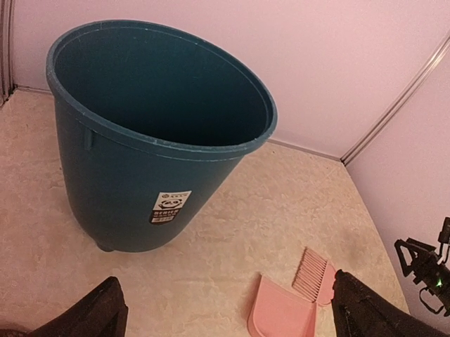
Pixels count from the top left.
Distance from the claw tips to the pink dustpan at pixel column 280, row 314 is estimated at 0.383 m.
